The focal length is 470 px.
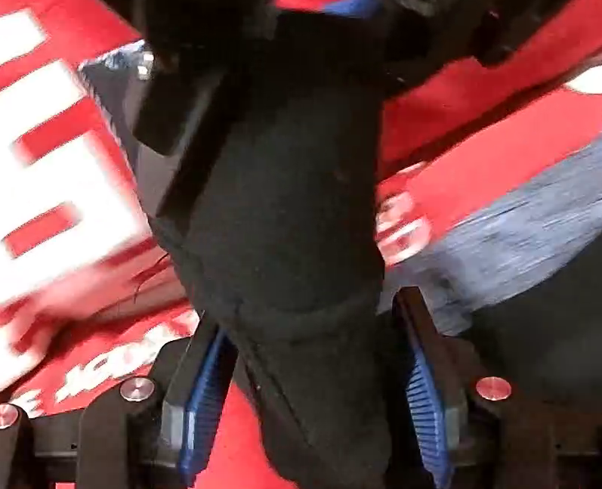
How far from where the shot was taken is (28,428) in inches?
2.90

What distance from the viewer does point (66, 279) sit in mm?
327

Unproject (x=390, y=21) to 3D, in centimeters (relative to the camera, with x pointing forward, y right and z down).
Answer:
(7.3, 1.5, -3.8)

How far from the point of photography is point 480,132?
1.138 feet

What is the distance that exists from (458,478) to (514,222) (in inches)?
9.12

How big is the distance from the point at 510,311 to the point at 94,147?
0.887 feet

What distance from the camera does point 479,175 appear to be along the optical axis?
330 millimetres

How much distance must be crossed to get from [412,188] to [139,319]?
26.0cm

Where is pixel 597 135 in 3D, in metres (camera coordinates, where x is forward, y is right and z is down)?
(0.285, 0.213, -0.072)

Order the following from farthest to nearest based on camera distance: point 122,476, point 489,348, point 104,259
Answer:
point 104,259, point 489,348, point 122,476

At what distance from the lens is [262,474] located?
29.0 centimetres

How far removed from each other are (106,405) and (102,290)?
29.7cm

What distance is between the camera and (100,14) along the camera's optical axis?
10.05 inches

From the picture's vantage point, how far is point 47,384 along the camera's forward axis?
1.300ft

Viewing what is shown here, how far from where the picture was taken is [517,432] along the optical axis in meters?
0.069

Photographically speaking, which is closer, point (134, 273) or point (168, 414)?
point (168, 414)

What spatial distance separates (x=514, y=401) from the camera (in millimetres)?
78

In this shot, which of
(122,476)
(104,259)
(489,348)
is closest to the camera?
(122,476)

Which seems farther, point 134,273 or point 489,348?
point 134,273

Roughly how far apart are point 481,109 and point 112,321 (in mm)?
369

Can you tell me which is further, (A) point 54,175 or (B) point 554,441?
(A) point 54,175

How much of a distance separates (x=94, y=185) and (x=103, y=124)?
43 millimetres

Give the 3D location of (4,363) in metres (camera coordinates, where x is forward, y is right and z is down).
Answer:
(0.377, -0.281, 0.123)
